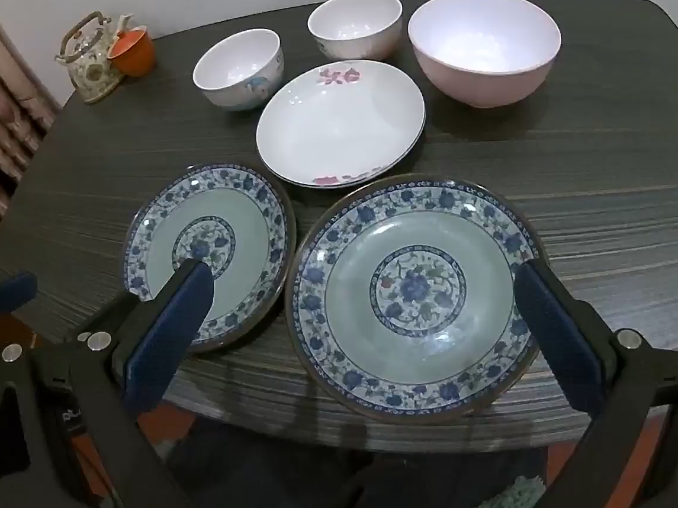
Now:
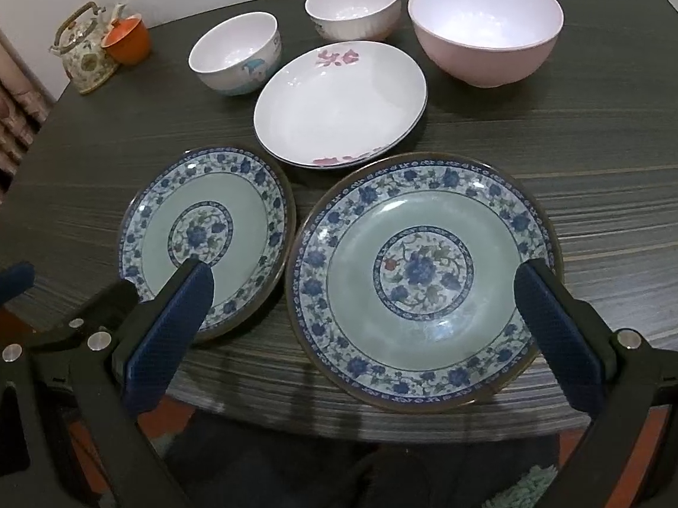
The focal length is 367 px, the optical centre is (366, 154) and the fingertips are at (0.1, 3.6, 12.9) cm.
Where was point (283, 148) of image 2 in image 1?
[285, 166]
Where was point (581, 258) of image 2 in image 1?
[573, 278]
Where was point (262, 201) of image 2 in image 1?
[264, 218]
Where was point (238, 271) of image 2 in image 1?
[240, 285]
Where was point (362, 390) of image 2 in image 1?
[357, 402]
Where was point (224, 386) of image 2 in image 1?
[228, 396]
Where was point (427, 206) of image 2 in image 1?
[423, 226]
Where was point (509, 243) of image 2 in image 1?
[501, 263]
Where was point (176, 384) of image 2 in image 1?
[180, 391]
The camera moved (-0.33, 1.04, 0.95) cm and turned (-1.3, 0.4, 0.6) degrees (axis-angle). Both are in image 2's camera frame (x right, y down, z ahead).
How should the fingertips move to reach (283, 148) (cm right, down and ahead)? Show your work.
Same point in image 1: (285, 166)
Lens distortion: small
Corrected for the turn = (285, 166) rotated by (1.3, -0.4, -0.6) degrees = (282, 159)
Disparity in y = 159 − 148 = 11 px
Pixels from centre = 159 − 154 = 5 px
Depth = (focal length × move down − pixels from centre × move ahead) / disparity = (367 × 1.04 − 5 × 0.95) / 11 = (381.68 − 4.75) / 11 = 376.93 / 11 = 34.3 cm
Right of the camera ≈ -7.9 cm
Down from the camera ≈ -0.5 cm
From the fingertips = (right, down, depth) − fingertips = (-7.9, -0.5, 34.3) − (0.1, 3.6, 12.9) = (-8.0, -4.1, 21.4) cm
Between the fingers? no
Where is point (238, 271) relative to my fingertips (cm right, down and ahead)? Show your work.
Same point in image 1: (240, 285)
Lens distortion: too large to triangulate
Estimated depth ≈ 27.8 cm
Right of the camera ≈ -10.5 cm
Down from the camera ≈ 9.6 cm
From the fingertips = (right, down, depth) − fingertips = (-10.5, 9.6, 27.8) − (0.1, 3.6, 12.9) = (-10.6, 6.0, 14.9) cm
Between the fingers? no
